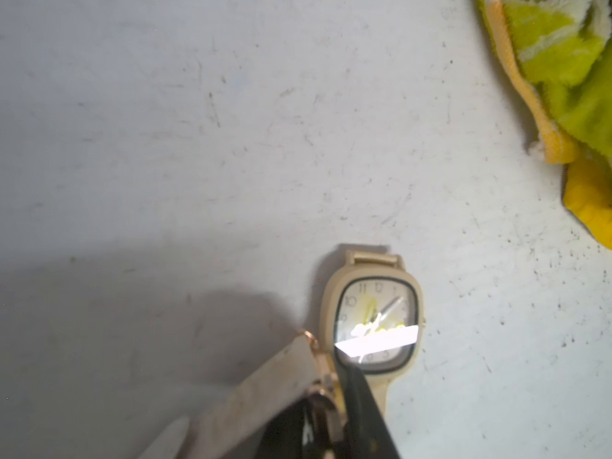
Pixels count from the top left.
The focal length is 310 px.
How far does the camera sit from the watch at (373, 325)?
Seen from the camera, the watch at (373, 325) lies at a depth of 98 millimetres.
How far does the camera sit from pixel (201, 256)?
Seen from the camera, pixel (201, 256) lies at a depth of 90 millimetres.
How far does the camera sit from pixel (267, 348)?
Seen from the camera, pixel (267, 348) lies at a depth of 98 millimetres.
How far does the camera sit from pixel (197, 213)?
Seen from the camera, pixel (197, 213) lies at a depth of 89 millimetres.
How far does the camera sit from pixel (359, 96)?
Seen from the camera, pixel (359, 96) lies at a depth of 102 millimetres.
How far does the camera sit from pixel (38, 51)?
Seen from the camera, pixel (38, 51) lies at a depth of 76 millimetres.
